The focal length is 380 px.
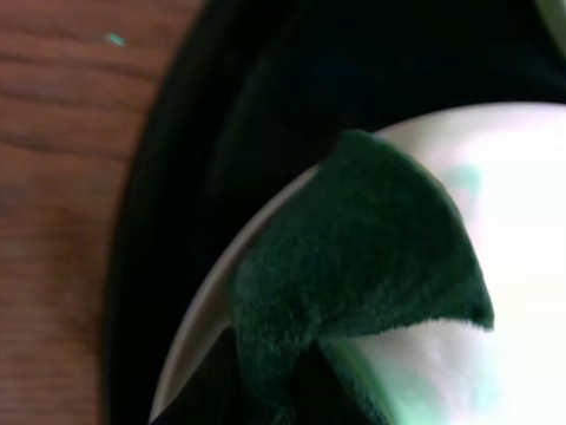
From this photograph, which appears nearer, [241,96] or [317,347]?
[317,347]

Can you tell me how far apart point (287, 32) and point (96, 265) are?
0.294ft

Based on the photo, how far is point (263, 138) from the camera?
114 mm

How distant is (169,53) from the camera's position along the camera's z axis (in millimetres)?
115

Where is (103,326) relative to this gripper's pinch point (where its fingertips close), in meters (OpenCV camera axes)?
(-0.047, -0.001, 0.014)

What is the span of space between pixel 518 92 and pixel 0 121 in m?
0.158

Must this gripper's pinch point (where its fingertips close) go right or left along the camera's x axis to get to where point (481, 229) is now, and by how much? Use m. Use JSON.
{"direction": "right", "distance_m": 0.065}

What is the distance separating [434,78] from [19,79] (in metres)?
0.126

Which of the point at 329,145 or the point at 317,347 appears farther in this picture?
the point at 329,145

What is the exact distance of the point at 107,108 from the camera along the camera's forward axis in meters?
0.113

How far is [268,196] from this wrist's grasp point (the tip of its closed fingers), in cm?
4.2

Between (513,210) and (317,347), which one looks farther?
(513,210)

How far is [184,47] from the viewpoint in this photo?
115 mm

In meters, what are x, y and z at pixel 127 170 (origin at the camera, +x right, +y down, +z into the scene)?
(-0.046, -0.013, 0.112)

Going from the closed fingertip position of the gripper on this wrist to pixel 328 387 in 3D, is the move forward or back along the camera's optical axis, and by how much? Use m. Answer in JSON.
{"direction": "back", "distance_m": 0.031}

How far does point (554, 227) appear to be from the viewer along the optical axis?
0.391 feet

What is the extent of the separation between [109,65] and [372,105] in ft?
0.265

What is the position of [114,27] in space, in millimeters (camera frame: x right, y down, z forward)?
(-51, -56, 114)

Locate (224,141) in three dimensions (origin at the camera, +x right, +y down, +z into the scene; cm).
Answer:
(-1.7, -2.1, 11.3)

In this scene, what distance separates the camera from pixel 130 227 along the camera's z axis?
0.363 ft

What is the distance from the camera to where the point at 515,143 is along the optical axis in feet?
0.383

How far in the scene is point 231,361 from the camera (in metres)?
0.075

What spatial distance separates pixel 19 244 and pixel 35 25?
6.7 centimetres

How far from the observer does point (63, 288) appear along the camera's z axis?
0.358 ft
